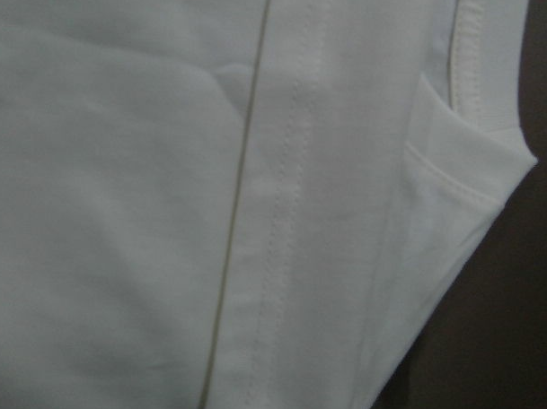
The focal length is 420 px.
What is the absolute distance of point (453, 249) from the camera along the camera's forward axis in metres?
0.149

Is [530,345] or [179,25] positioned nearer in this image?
[179,25]

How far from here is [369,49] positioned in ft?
0.455

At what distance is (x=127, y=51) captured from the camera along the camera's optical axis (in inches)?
5.02

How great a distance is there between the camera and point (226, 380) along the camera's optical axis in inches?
5.41

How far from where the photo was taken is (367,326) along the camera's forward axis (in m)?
0.148

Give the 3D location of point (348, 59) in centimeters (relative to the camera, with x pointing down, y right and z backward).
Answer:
(-4.8, 2.5, -13.8)

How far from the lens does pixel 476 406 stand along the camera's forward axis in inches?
6.36

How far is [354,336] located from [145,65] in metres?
0.114

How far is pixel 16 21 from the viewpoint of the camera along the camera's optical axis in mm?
120

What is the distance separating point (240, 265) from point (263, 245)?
0.010 metres

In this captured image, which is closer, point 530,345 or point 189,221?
point 189,221

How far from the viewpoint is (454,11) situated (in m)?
0.148

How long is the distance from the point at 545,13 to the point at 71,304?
197mm

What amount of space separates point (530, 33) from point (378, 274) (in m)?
0.109

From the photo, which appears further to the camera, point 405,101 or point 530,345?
point 530,345

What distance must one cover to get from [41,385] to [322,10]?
0.146m

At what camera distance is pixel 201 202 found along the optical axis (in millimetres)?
134

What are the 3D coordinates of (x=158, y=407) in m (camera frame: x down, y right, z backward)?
(0.065, -0.037, -0.133)

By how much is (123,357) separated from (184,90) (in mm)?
86

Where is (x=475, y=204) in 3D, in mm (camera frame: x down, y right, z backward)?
(0, 73, -149)
